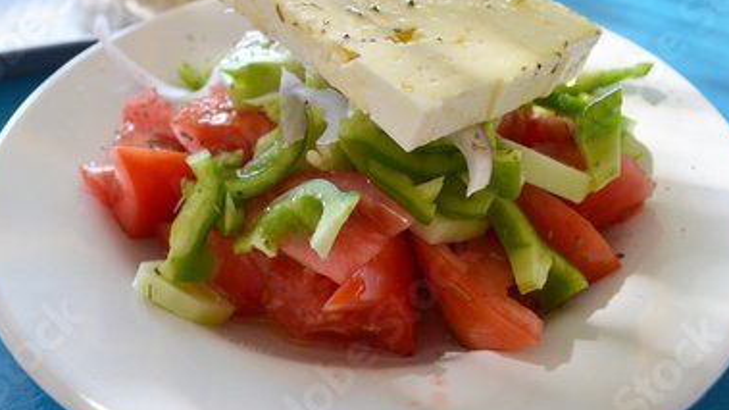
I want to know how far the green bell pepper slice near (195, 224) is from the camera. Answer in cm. 43.7 cm
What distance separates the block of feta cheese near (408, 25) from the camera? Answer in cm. 45.1 cm
